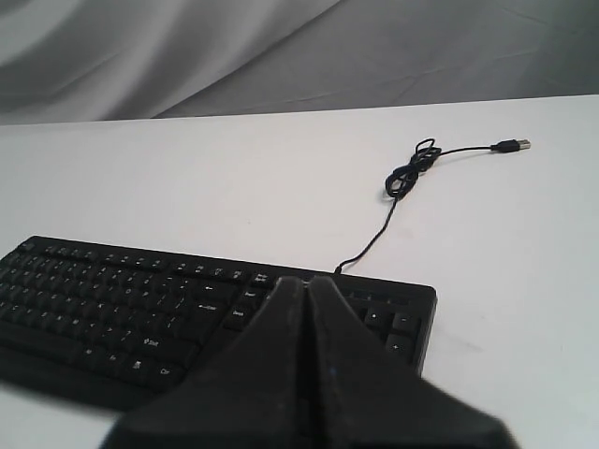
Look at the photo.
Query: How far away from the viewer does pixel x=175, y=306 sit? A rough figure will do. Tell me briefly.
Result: From where the picture was taken, pixel x=175, y=306 is about 36 centimetres away.
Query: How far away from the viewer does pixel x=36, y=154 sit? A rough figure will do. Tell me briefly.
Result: From where the picture was taken, pixel x=36, y=154 is about 78 centimetres away.
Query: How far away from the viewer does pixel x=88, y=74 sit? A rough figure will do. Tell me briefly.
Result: From where the picture was taken, pixel x=88, y=74 is about 106 centimetres away.
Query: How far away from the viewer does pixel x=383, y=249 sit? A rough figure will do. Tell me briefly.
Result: From where the picture was taken, pixel x=383, y=249 is about 40 centimetres away.
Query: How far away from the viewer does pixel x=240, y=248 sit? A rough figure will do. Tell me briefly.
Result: From where the picture was taken, pixel x=240, y=248 is about 45 centimetres away.
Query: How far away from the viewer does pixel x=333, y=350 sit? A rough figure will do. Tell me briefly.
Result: From where the picture was taken, pixel x=333, y=350 is about 8 centimetres away.
